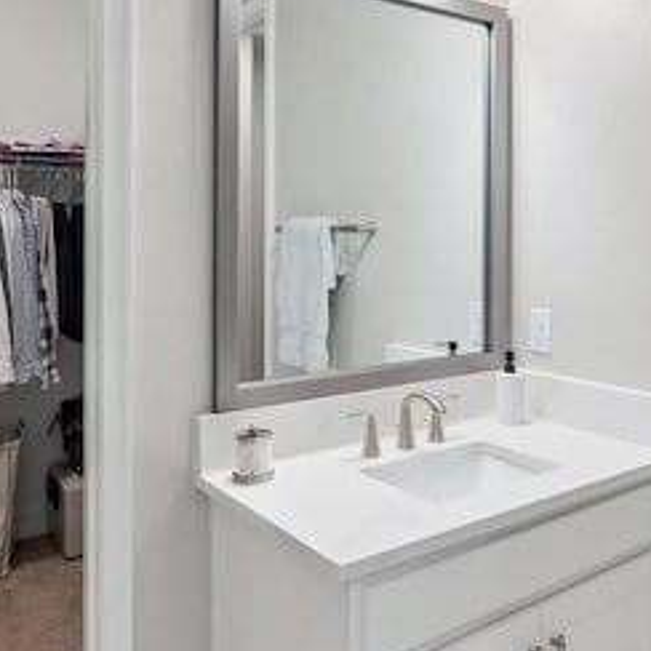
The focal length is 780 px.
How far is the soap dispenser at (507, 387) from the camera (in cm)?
199.0
